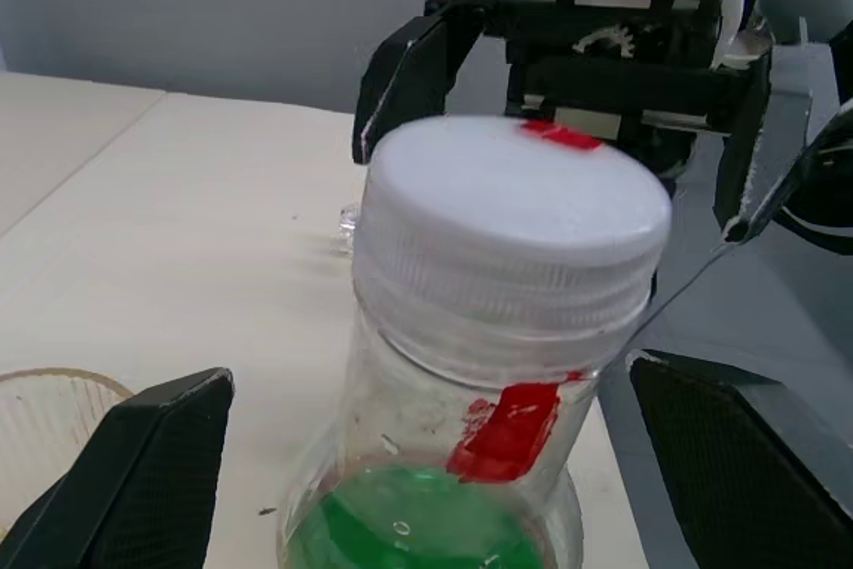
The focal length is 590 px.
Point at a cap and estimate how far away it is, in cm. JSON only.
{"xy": [511, 236], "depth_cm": 6.1}
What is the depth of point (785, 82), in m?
0.123
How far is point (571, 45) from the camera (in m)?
0.159
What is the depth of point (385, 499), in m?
0.099
